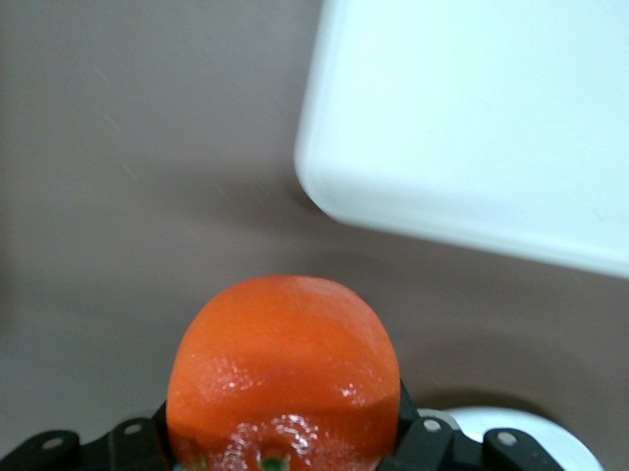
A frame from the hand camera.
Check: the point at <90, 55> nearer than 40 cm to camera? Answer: yes
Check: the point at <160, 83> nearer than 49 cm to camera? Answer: yes
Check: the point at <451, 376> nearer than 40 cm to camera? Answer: yes
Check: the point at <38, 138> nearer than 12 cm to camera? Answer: no
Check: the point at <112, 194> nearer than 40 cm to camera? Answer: yes
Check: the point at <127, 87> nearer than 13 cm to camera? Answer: no
